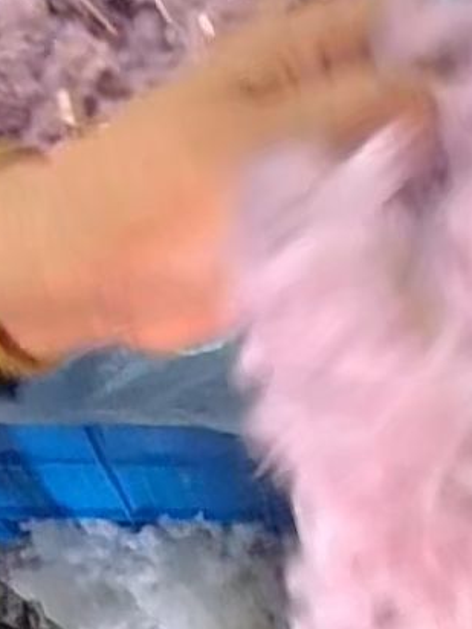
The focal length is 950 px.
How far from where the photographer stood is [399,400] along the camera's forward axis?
0.710ft

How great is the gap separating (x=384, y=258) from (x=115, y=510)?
0.740 m

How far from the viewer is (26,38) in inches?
21.92

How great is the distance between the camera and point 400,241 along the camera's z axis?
0.222 meters

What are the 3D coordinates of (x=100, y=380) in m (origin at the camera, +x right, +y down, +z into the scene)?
(-0.078, 0.039, 0.548)

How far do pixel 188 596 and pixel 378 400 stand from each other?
740 millimetres

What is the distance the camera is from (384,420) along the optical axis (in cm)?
21.7

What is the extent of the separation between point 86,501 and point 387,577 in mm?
715

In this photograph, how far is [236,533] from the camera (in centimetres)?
93.6

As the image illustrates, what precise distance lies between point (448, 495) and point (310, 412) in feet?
0.120

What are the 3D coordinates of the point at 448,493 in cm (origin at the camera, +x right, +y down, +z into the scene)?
(4.6, 3.9, 20.3)

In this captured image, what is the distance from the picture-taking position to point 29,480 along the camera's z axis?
862mm

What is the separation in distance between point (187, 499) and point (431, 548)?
2.343ft

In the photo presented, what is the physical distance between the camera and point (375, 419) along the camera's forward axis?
21.8 centimetres

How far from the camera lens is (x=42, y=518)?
930mm

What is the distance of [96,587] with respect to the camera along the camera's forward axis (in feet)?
2.962

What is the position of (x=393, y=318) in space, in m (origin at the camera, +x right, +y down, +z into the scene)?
(0.035, 0.001, 0.214)

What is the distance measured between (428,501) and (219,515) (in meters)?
0.741
